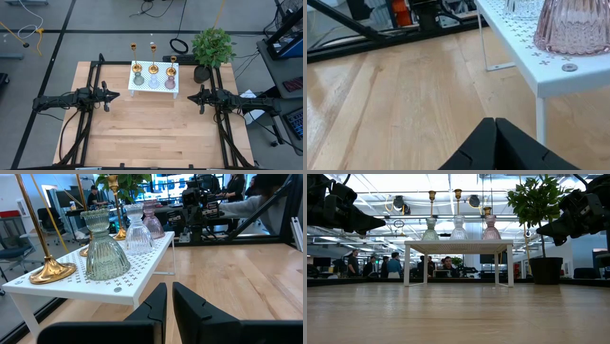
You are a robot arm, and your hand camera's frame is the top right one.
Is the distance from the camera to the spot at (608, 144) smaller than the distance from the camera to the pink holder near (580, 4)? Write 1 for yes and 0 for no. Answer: 0
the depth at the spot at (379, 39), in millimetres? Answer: Somewhere near 709 mm.
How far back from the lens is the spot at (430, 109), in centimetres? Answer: The camera is 41 cm from the spot at (430, 109).
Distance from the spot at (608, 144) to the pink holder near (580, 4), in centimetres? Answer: Estimated: 18 cm.
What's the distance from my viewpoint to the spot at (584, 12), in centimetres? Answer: The depth is 17 cm.
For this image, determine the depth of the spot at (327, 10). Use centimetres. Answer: Depth: 66 cm.
